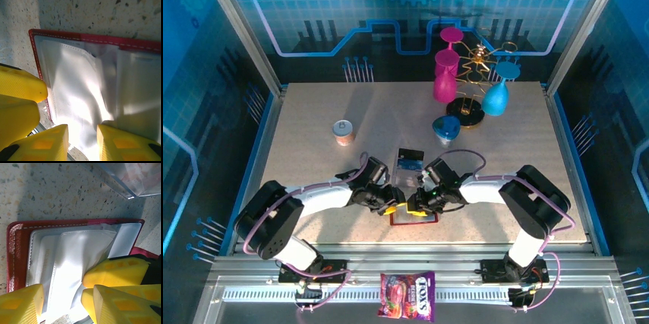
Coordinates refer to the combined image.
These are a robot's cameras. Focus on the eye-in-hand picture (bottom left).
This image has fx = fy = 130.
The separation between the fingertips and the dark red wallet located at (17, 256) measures 4.3 cm.
